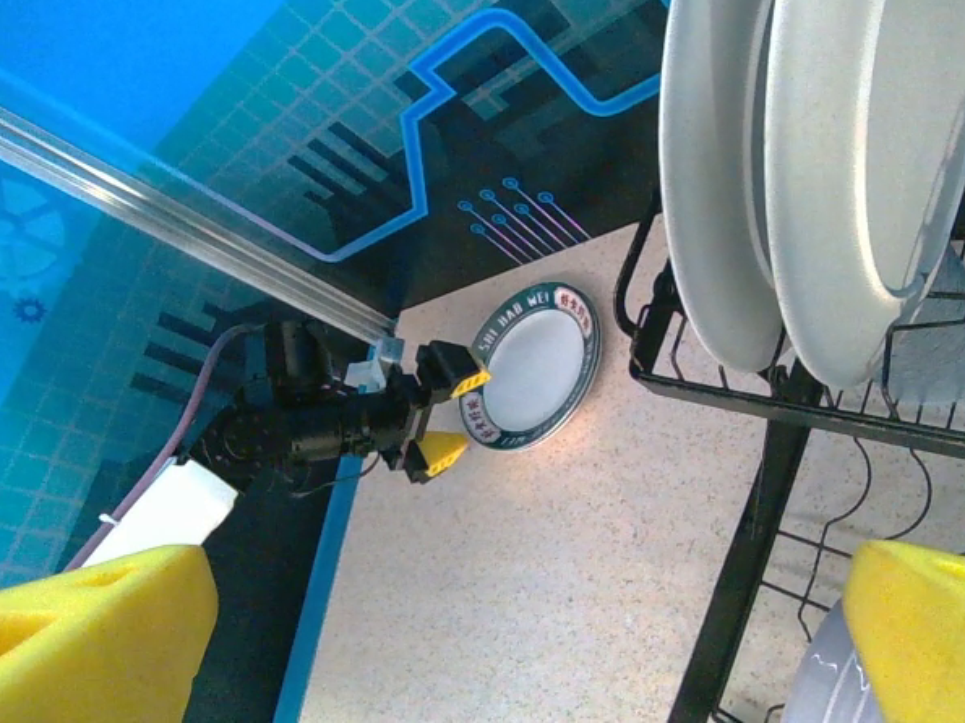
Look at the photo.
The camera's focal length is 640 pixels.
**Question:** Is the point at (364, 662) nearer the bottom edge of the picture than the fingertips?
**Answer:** Yes.

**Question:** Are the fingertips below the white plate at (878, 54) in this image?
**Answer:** Yes.

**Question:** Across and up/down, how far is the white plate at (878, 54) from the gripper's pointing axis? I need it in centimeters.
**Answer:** Right: 9.6 cm, up: 6.6 cm.

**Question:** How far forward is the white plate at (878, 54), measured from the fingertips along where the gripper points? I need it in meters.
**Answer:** 0.120 m.

